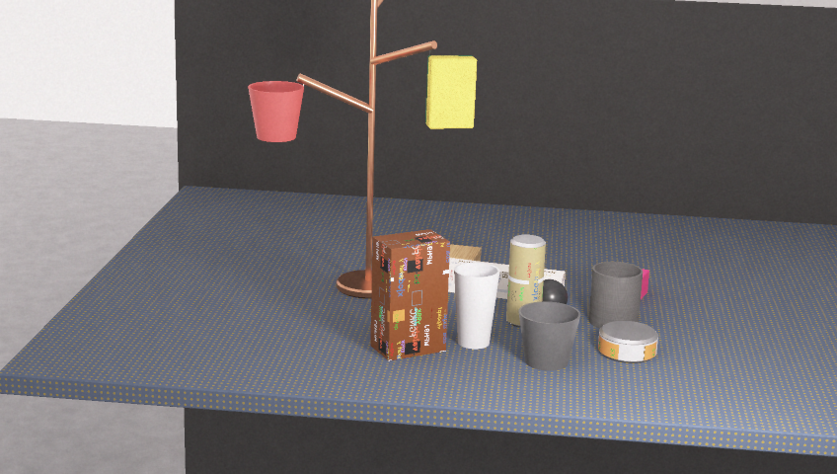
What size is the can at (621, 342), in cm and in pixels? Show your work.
Physical size ≈ 8.3 cm
Edge pixels: (598, 342), (656, 342)
Size in the image = 656 - 598 = 58 px
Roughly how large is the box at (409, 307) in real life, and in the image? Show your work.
Physical size ≈ 17.8 cm
Edge pixels: (408, 357), (411, 233)
Size in the image = sqrt((411 - 408)^2 + (357 - 233)^2) = 124 px
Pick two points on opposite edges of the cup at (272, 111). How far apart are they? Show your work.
Physical size ≈ 7.0 cm
Edge pixels: (253, 111), (299, 111)
Size in the image = 299 - 253 = 46 px
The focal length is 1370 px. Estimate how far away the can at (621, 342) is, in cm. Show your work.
Distance = focal length * physical size / size in the image = 1370 * 8.3 / 58 = 196.1 cm
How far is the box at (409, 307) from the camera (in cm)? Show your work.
Distance = focal length * physical size / size in the image = 1370 * 17.8 / 124 = 196.7 cm
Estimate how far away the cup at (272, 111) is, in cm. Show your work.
Distance = focal length * physical size / size in the image = 1370 * 7.0 / 46 = 208.5 cm
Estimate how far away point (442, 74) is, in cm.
199.5
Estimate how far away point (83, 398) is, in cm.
185.9
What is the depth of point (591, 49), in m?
2.585
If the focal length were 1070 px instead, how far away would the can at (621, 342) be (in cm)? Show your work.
Distance = focal length * physical size / size in the image = 1070 * 8.3 / 58 = 153.1 cm
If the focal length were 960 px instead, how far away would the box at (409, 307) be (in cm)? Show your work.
Distance = focal length * physical size / size in the image = 960 * 17.8 / 124 = 137.8 cm
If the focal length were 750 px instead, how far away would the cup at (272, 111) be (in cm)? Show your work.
Distance = focal length * physical size / size in the image = 750 * 7.0 / 46 = 114.1 cm
